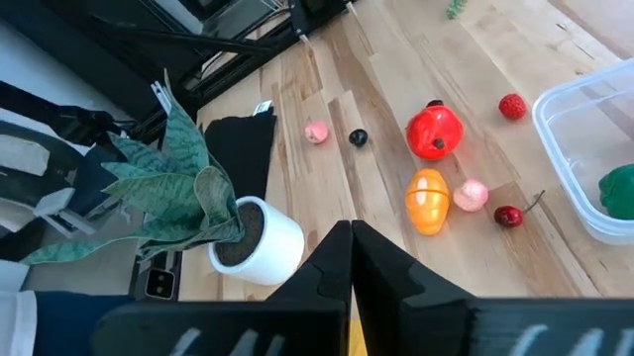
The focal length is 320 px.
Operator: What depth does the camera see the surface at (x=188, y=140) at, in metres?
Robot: 0.31 m.
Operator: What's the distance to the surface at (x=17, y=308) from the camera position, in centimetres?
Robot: Approximately 48 cm.
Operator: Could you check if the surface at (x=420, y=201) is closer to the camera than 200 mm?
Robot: No.
